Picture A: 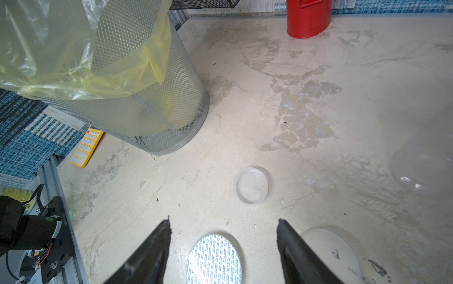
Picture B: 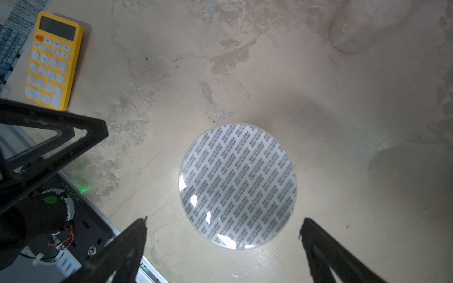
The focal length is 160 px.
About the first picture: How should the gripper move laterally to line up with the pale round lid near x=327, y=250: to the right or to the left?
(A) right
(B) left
A
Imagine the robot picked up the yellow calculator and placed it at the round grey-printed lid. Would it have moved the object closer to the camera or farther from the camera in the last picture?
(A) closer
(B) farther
A
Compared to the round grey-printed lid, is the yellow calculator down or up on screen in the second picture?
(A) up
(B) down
A
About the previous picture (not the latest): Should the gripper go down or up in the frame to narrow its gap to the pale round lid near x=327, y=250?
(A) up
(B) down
B
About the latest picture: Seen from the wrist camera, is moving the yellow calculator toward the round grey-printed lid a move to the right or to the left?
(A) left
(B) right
B
